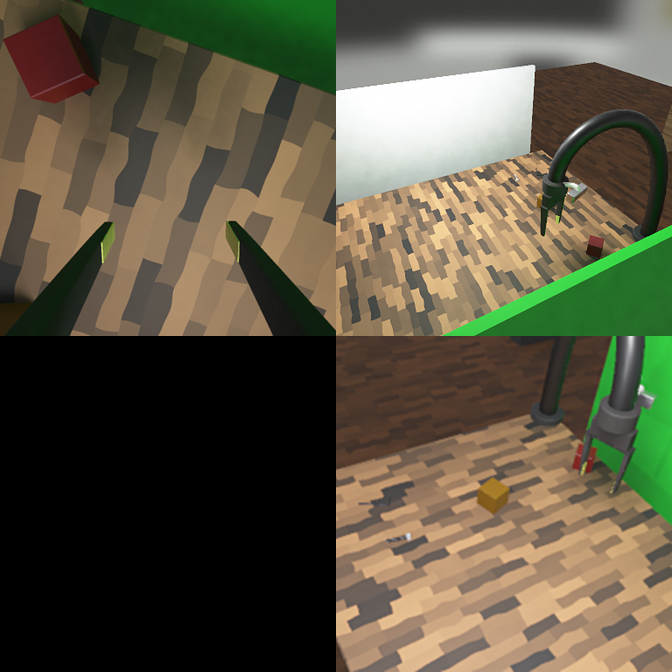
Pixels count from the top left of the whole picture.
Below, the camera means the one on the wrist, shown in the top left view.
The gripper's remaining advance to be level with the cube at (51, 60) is 39 mm.
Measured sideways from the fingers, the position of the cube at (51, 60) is 87 mm to the left.
